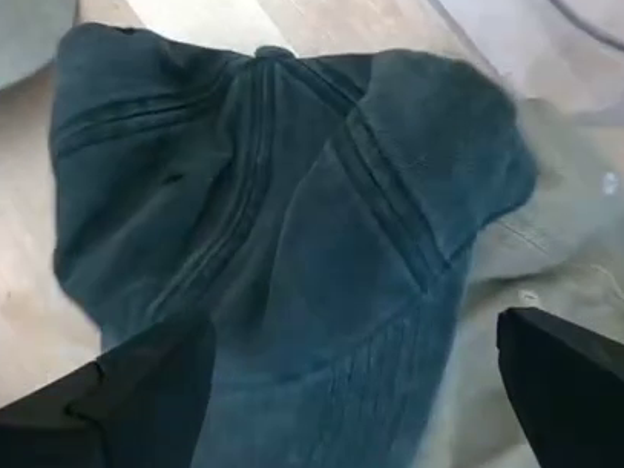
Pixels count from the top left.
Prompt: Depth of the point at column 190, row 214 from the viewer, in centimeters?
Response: 16.9 cm

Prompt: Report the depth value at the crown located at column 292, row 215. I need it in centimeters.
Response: 15.6 cm

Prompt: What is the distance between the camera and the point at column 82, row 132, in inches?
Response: 6.5 in

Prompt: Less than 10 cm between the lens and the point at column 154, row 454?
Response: yep

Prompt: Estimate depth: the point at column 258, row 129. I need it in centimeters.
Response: 17.4 cm

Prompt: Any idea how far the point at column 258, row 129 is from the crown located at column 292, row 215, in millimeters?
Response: 38 mm

